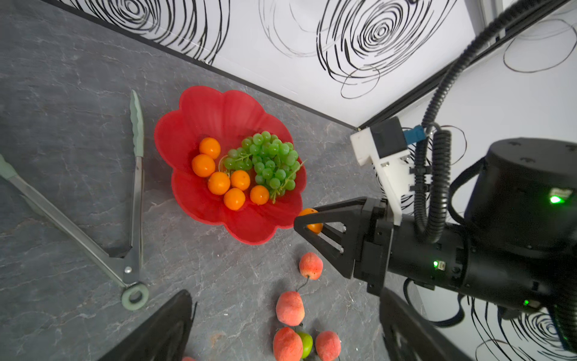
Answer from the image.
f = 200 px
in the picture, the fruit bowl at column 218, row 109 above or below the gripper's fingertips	above
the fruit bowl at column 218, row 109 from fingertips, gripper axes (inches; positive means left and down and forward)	4.4, -1.5, 11.9
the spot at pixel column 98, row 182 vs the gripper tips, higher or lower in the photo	higher
